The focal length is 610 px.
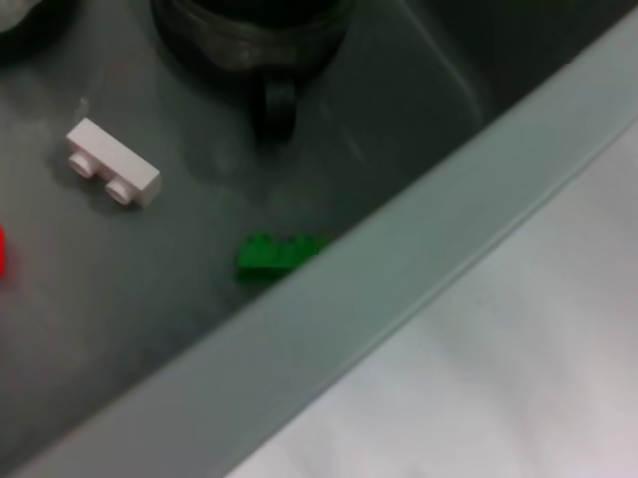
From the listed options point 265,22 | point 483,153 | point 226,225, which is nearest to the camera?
point 483,153

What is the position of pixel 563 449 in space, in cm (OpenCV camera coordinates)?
(9.2, 7.6, 22.5)

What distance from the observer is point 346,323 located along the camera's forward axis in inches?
2.37

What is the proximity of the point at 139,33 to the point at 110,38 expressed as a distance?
0.038 feet

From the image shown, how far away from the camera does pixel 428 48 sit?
274mm

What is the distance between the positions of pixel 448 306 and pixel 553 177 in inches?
6.66

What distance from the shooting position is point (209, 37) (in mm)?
205

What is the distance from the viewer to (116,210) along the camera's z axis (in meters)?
0.221

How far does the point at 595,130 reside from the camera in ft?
0.249

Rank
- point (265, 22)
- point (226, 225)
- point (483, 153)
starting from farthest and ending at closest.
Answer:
point (226, 225) → point (265, 22) → point (483, 153)

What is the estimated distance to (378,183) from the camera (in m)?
0.246

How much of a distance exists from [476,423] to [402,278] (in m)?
0.178

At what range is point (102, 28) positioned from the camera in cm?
24.4

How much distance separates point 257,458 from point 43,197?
0.118 m

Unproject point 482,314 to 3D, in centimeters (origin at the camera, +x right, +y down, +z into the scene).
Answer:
(6.6, 2.8, 23.8)

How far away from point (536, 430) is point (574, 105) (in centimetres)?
18.0

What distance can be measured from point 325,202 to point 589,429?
0.131 meters

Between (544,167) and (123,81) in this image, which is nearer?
(544,167)

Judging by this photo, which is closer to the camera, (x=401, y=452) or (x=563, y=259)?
(x=401, y=452)

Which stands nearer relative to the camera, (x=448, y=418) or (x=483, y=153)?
(x=483, y=153)

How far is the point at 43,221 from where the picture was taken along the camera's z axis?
0.214 meters

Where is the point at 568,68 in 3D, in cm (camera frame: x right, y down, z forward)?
(3.2, -2.2, 7.8)

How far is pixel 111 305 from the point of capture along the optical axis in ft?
0.686
